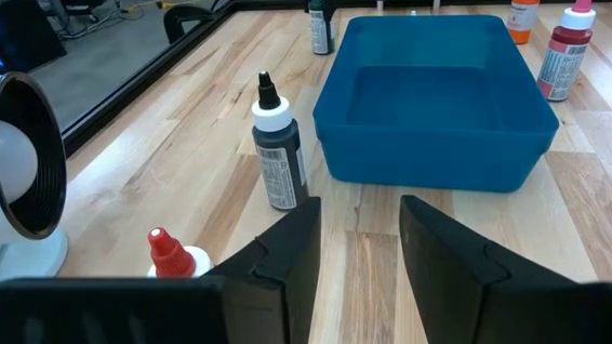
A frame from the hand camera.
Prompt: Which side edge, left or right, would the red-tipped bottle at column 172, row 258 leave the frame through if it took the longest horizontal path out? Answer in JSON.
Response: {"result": "right"}

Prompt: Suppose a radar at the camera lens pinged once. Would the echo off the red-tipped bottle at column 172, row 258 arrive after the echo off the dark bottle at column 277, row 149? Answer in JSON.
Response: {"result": "no"}

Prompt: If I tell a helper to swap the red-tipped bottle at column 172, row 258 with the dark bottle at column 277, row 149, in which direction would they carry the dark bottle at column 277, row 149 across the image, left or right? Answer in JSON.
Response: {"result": "left"}

